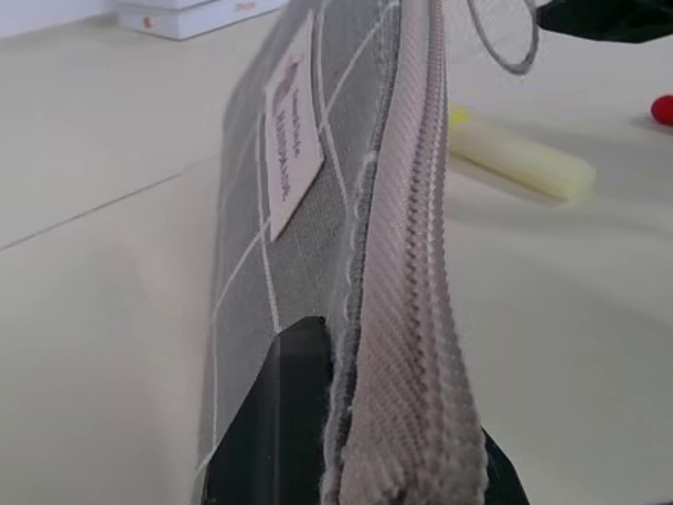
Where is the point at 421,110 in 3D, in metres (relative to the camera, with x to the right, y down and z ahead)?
(0.012, -0.021, 0.090)

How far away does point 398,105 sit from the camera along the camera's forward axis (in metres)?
0.092

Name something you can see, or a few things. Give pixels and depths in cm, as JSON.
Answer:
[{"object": "highlighter", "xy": [523, 161], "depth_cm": 32.0}]

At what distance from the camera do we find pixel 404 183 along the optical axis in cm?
7.9

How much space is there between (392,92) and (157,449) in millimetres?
132

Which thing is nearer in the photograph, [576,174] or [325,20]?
[325,20]

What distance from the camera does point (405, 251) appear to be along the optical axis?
0.071m

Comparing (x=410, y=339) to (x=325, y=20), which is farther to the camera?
(x=325, y=20)

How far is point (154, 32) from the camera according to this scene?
1.854ft

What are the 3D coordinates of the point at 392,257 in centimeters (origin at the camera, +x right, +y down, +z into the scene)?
(0.6, 0.1, 7.1)

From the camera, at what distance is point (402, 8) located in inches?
4.32

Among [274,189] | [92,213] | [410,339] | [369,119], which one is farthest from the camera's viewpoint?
[92,213]

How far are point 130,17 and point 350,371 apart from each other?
1.958ft

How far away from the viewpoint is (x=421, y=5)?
0.355ft

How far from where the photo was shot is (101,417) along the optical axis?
18.6cm

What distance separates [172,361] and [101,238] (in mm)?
101

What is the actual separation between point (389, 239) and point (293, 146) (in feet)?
0.229

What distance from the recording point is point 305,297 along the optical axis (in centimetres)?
11.0
